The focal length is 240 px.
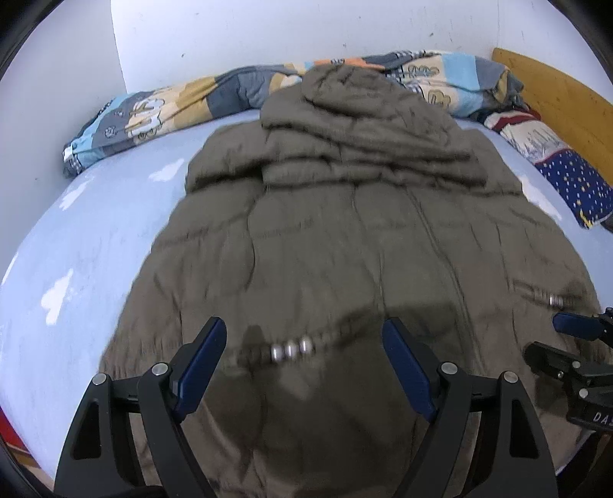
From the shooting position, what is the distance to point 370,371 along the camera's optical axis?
123mm

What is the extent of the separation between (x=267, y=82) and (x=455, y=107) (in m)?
0.547

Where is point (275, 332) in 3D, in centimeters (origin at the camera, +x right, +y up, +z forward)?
(-1.9, -4.7, 14.2)

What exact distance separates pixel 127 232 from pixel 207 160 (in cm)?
15.2

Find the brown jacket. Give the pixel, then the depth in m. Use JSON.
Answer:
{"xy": [345, 238], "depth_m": 0.183}

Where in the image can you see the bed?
[77,238]

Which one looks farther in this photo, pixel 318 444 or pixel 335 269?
pixel 335 269

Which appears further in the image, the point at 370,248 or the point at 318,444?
the point at 370,248

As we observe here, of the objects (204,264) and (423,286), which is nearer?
(423,286)

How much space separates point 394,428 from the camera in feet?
0.326

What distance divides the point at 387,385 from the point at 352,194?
16.8 centimetres

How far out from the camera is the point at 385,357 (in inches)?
5.00

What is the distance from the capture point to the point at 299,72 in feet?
1.679

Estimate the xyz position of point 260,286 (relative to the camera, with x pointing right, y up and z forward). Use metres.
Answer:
(-0.031, -0.021, 0.162)

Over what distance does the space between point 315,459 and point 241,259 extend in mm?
147

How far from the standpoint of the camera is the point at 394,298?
5.84 inches

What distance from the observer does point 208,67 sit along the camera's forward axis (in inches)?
28.79

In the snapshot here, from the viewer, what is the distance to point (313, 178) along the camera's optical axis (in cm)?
22.2

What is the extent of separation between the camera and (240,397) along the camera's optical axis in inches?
4.70
